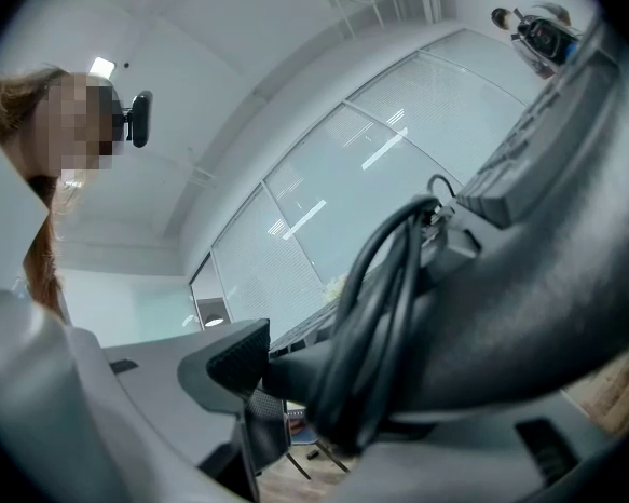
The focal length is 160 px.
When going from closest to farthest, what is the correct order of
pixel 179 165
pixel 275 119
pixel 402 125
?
pixel 402 125
pixel 275 119
pixel 179 165

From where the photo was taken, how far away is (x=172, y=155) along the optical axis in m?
0.967

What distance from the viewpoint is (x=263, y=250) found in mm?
769

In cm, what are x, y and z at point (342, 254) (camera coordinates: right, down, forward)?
(11.3, 1.1, 65.3)

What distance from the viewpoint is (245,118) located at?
770 millimetres

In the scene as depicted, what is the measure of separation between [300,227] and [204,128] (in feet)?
3.482

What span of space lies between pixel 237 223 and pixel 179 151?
3.058ft

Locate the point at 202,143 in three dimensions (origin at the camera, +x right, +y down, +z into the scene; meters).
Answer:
(-0.786, -0.749, 0.860)

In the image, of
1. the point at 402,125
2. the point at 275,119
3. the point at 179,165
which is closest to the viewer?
the point at 402,125

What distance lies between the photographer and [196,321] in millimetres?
980

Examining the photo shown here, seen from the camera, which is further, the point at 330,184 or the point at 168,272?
the point at 168,272

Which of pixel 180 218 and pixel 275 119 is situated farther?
pixel 180 218

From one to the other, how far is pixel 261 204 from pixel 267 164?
211 millimetres

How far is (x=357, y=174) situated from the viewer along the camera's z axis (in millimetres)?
609

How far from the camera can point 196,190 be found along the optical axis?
0.956 metres

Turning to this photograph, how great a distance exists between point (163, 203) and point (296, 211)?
1.288 metres

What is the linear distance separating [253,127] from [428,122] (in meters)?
0.912

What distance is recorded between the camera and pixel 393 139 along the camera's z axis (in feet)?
1.789

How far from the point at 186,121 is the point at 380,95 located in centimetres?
141.7

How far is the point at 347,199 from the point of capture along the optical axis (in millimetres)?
630

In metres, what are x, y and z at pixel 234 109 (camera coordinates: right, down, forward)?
(-0.512, -0.903, 0.762)

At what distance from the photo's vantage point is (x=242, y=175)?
2.630 ft

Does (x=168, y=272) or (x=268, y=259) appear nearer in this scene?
(x=268, y=259)
